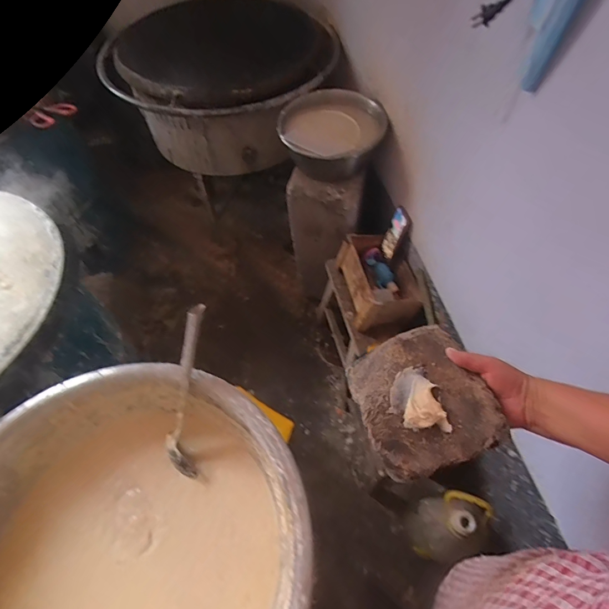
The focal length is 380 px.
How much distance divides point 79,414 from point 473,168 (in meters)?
0.855

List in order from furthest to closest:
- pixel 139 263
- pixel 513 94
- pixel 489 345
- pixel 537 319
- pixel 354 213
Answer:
pixel 139 263 > pixel 354 213 > pixel 489 345 > pixel 537 319 > pixel 513 94

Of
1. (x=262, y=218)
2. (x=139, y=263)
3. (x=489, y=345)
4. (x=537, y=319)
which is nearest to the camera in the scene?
(x=537, y=319)

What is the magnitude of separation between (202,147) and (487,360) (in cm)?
112.6

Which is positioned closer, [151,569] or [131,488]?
[151,569]

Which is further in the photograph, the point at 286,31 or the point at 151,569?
the point at 286,31

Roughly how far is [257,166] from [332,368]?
0.769 metres

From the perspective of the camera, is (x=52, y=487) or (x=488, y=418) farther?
(x=52, y=487)

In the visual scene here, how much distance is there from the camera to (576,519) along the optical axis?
62.2 centimetres

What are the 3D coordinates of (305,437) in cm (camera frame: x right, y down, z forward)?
(0.3, 44.9, 128.5)

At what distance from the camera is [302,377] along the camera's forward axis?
1.397 metres

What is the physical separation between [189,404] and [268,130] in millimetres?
871

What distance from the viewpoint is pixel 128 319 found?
1452 millimetres

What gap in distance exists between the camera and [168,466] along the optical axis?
0.678 meters

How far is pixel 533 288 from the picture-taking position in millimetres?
672

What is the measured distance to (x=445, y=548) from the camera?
2.829 ft

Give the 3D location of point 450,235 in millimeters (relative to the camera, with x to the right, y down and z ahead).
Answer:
(329, -156, 846)

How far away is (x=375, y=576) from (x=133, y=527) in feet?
2.323

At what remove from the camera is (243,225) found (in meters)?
1.801

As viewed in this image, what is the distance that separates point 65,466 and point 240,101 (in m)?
0.983

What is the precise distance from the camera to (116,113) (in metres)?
1.625

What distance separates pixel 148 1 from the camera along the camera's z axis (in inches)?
71.05

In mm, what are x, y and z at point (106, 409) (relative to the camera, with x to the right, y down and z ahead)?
(-365, 192, 700)
